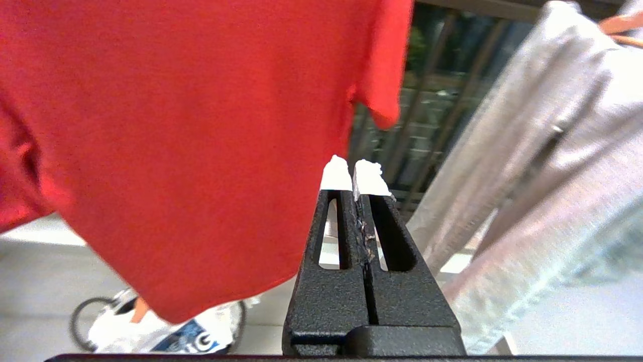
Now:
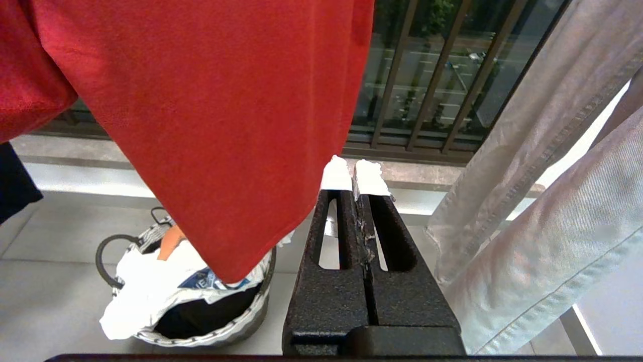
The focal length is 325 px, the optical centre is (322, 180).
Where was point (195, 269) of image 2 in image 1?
[168, 335]
